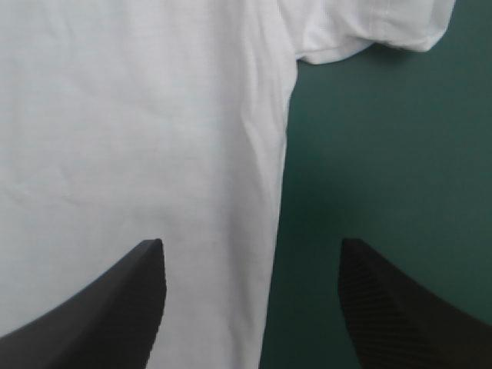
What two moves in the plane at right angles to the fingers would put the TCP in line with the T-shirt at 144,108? 0.049 m left, 0.036 m up
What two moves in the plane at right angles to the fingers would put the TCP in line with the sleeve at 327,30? 0.035 m right, 0.070 m up
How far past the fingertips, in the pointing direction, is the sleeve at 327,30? 0.079 m
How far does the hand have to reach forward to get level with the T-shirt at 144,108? 0.072 m
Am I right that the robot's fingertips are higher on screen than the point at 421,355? yes
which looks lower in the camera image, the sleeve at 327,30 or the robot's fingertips the robot's fingertips
